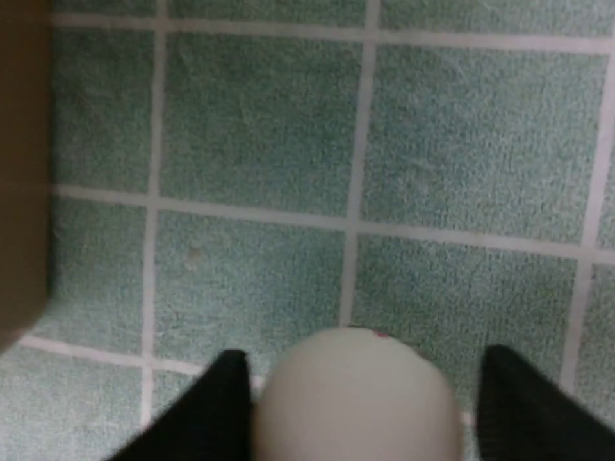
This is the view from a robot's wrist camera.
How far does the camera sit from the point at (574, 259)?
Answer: 13.2 cm
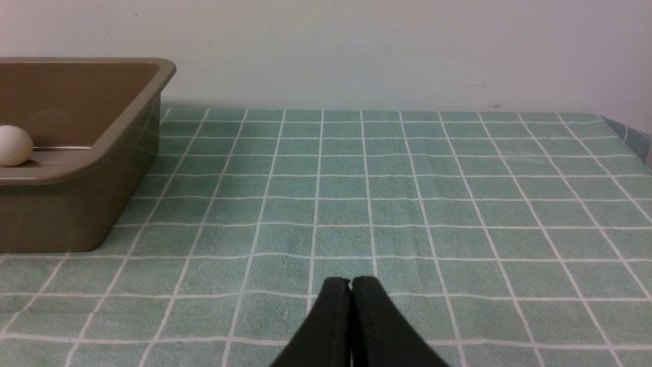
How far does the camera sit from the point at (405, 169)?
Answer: 47.2 cm
